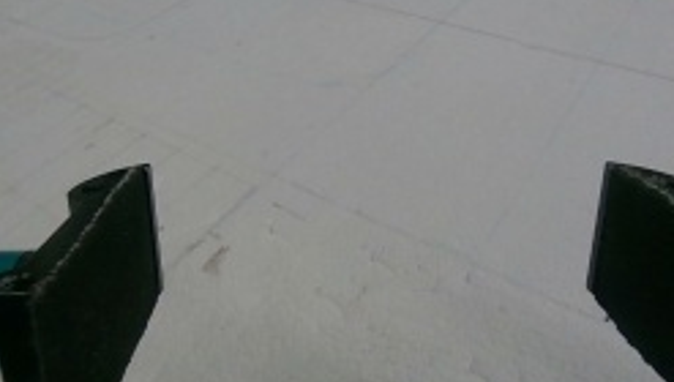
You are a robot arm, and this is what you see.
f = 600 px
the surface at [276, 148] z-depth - 21.8 centimetres
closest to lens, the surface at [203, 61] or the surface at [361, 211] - The surface at [361, 211]
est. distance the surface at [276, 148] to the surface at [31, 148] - 9.9 centimetres
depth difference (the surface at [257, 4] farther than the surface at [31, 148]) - 8.0 centimetres
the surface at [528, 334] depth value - 15.6 centimetres
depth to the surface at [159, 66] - 26.7 centimetres
